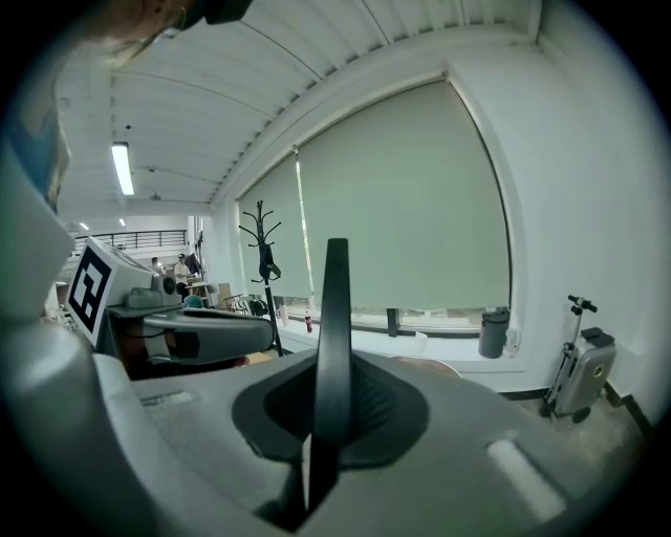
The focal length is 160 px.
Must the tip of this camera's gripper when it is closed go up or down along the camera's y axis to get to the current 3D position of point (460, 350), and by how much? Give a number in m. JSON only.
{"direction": "down", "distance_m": 0.550}

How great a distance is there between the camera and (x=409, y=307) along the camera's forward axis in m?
1.201

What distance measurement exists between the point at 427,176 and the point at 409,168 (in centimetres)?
16.1

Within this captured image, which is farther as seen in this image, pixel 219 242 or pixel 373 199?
pixel 219 242

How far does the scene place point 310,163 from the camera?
1.620 meters

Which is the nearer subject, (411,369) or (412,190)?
(411,369)

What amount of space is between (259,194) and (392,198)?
6.886 ft

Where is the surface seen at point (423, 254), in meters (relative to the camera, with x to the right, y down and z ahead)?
(0.661, -0.107, 1.111)

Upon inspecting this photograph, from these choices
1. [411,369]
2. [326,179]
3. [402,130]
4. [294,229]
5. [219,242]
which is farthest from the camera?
[219,242]

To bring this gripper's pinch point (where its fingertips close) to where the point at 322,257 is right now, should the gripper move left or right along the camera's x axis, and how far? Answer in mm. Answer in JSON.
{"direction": "left", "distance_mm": 136}

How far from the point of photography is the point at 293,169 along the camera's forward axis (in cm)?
179.1

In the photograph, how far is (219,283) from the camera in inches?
122.84

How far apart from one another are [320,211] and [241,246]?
199.5 cm

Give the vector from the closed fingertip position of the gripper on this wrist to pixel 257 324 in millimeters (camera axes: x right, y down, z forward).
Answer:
(-60, -5, 17)

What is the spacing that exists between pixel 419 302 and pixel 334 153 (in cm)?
163.5

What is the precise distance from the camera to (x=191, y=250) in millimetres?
3948

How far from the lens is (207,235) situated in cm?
353.6

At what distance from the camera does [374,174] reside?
1245mm

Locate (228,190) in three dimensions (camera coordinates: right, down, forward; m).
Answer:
(-2.072, -1.501, 2.518)

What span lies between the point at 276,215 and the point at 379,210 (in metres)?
1.438

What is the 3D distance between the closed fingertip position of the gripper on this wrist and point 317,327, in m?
1.848

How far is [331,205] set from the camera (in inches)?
59.96

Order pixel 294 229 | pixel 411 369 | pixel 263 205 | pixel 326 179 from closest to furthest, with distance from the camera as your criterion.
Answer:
pixel 411 369
pixel 326 179
pixel 294 229
pixel 263 205

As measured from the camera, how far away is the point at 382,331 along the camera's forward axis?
144.9 centimetres

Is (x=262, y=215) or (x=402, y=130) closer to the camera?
(x=402, y=130)

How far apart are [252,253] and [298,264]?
117.9 cm

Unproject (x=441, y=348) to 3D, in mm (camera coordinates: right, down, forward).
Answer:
(804, 610, 995)
